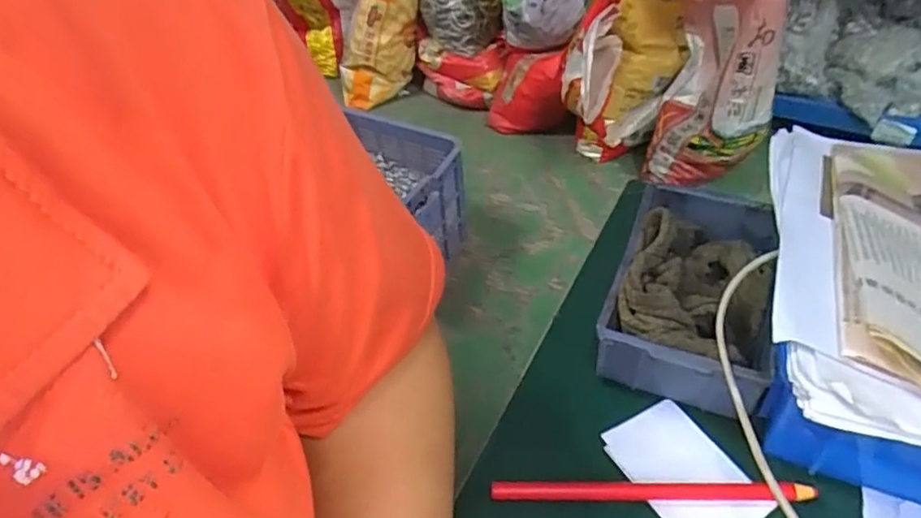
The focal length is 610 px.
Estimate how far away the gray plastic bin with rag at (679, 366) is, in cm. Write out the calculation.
Edges: (685, 189), (685, 405)
Actual span across the view ≈ 13.7 cm
Span in pixels = 405 - 189 = 216 px
Distance from the camera = focal length × actual span / span in pixels = 610 × 13.7 / 216 = 38.7 cm
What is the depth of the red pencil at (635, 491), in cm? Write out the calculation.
Edges: (490, 491), (816, 491)
Actual span across the view ≈ 17.6 cm
Span in pixels = 816 - 490 = 326 px
Distance from the camera = focal length × actual span / span in pixels = 610 × 17.6 / 326 = 32.9 cm
